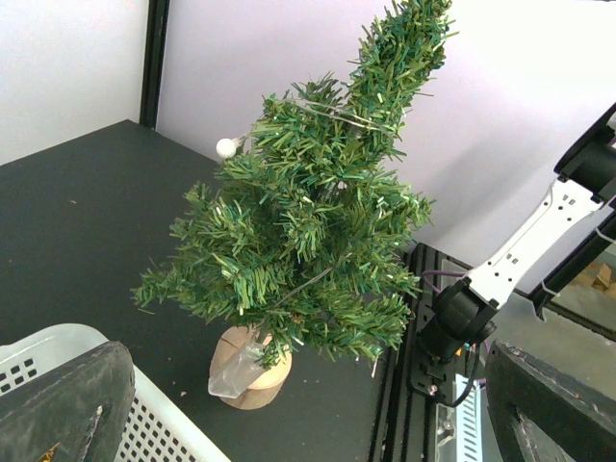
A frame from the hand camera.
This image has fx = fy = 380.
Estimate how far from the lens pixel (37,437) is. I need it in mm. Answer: 63 mm
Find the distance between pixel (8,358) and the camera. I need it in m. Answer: 0.317 m
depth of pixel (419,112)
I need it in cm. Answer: 75.2 cm
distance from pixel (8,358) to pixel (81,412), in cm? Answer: 32.8 cm
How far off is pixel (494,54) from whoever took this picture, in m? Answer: 0.665 m
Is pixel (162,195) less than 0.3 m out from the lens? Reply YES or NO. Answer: NO
